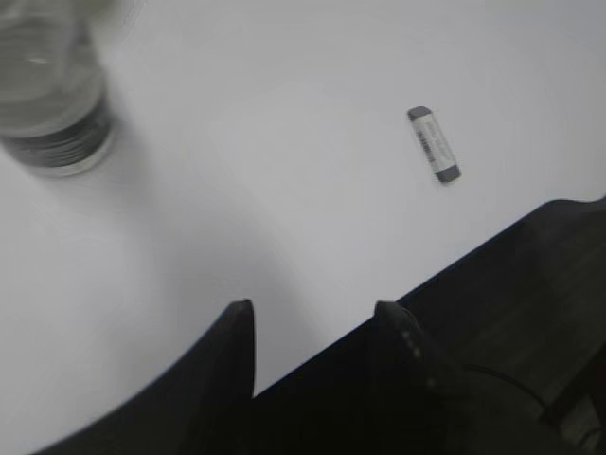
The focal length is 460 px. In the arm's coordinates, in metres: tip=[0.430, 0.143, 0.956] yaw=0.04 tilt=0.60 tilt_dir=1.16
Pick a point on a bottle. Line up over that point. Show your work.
Bottle: at (55, 120)
Spot straight below the gripper: (223, 304)
Offset right in the picture: about -0.087 m
Offset up in the picture: about 0.085 m
Picture right, in the arm's axes = (cos(yaw), sin(yaw)) = (cos(0.04), sin(0.04)) = (0.999, 0.040)
Picture up, in the arm's axes = (-sin(yaw), cos(yaw)) = (-0.040, 0.999)
Move = offset right * picture right + offset up * picture up = -0.087 * (0.999, 0.040) + 0.085 * (-0.040, 0.999) = (-0.090, 0.081) m
Goal = tip + move = (0.430, 0.143) + (-0.090, 0.081) = (0.340, 0.224) m
Distance to move = sqrt((-0.090)^2 + 0.081^2) = 0.121 m
Lined up before the move (within 0.02 m)? 0.121 >= 0.02, so no
